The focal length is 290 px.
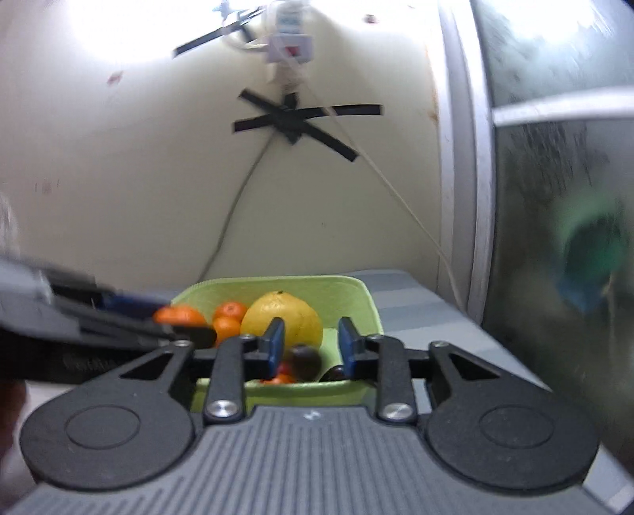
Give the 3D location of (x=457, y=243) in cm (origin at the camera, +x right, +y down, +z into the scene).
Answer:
(24.9, -2.2, 45.7)

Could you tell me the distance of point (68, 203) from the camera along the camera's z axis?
0.425 metres

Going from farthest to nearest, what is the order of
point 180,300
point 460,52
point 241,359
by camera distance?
point 460,52
point 180,300
point 241,359

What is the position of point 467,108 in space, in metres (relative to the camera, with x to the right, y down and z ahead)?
(0.256, -0.242, 0.390)

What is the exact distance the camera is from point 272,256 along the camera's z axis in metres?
0.480

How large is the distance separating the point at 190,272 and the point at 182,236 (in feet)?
0.208

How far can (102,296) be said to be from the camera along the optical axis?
0.499ft

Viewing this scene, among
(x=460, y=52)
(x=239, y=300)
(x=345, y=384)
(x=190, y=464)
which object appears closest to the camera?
(x=190, y=464)

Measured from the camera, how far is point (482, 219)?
41.8cm

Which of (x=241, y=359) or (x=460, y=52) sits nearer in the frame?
(x=241, y=359)

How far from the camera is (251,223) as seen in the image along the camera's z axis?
1.525 ft

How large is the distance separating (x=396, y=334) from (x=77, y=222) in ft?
1.884

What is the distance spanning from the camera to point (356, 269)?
49.7 centimetres

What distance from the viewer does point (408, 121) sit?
439mm

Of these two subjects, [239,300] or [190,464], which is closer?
[190,464]

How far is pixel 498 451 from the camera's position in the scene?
0.039 metres

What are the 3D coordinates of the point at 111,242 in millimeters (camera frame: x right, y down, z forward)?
(-362, -26, 452)

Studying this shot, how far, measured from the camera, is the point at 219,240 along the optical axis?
1.533 ft

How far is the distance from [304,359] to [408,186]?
1.229ft

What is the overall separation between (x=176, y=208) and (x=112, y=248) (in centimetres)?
15.5

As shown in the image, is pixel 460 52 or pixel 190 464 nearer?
pixel 190 464

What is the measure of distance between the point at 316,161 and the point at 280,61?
0.167 meters

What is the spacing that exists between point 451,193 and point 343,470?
0.480 m
